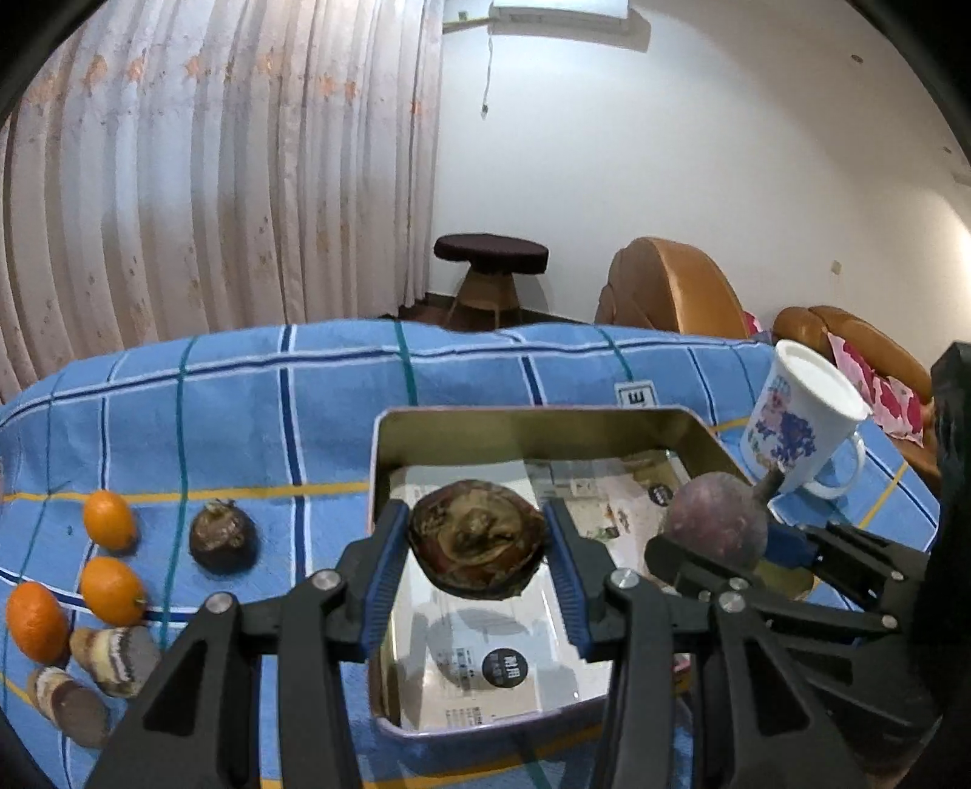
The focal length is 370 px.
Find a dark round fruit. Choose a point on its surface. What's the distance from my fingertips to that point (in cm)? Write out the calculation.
Where the fingertips would meet: pixel (473, 511), depth: about 13.1 cm
Dark round fruit: pixel (477, 535), depth: about 9.9 cm
Ahead = object depth - fingertip depth = 9.9 - 13.1 = -3.2 cm
Right of the fingertips: about 0.1 cm
Down from the fingertips: about -0.1 cm
Distance = sqrt(ahead^2 + right^2 + down^2) = sqrt((-3.2)^2 + 0.1^2 + (-0.1)^2) = 3.2 cm
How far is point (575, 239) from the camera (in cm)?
207.1
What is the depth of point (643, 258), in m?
1.248
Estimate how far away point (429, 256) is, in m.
2.283
